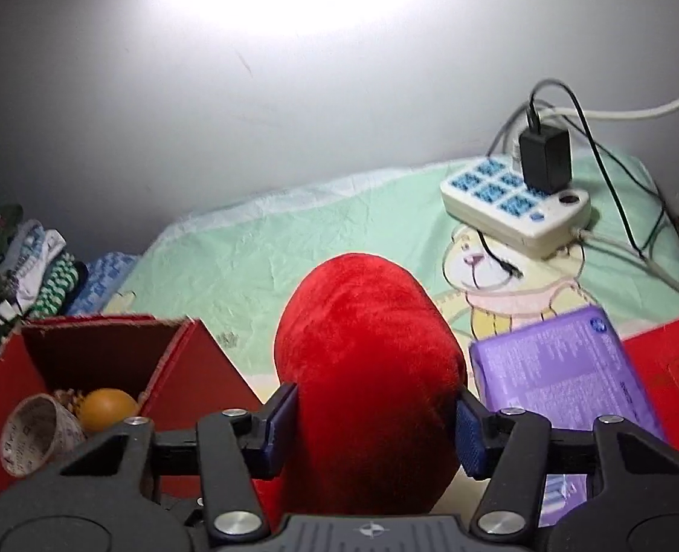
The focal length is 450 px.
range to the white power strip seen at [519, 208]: 413 millimetres
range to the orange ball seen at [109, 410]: 318 millimetres
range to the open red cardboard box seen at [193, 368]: 288 millimetres
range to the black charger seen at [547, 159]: 387 millimetres
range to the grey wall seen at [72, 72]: 625 millimetres
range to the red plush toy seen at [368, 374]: 121 millimetres
